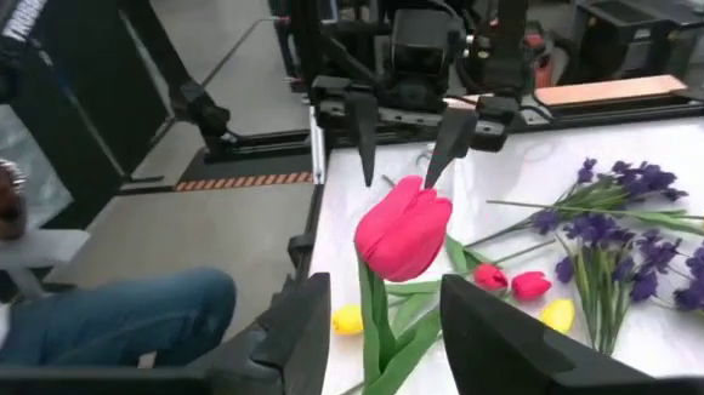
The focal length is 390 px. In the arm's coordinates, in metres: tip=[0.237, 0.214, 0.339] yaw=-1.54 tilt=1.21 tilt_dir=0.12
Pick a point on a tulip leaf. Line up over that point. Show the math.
Tulip leaf: at (380, 389)
Where the gripper would land: below the picture
Gap right in the picture ≈ -0.022 m
Gap up in the picture ≈ 0.025 m
Picture right, in the arm's axes = (cos(yaw), sin(yaw)) = (cos(-1.54), sin(-1.54)) = (0.031, -1.000)
Picture up, in the arm's axes = (-sin(yaw), cos(yaw)) = (1.000, 0.031)
Move = gap right × picture right + gap up × picture up = -0.022 × (0.031, -1.000) + 0.025 × (1.000, 0.031) = (0.024, 0.023) m
New position = tip + move = (0.237, 0.214) + (0.024, 0.023) = (0.261, 0.237) m
Length of the move = √(0.024² + 0.023²) = 0.033 m
Lined up before the move (within 0.02 m)? 0.033 ≥ 0.02, so no
